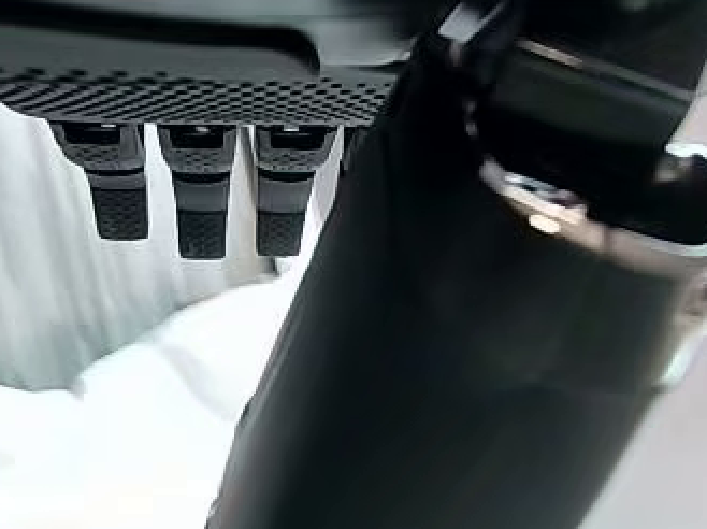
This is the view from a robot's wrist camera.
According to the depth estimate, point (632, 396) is 7 cm from the camera.
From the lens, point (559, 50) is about 7 cm away.
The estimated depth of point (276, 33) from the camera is 7 cm.
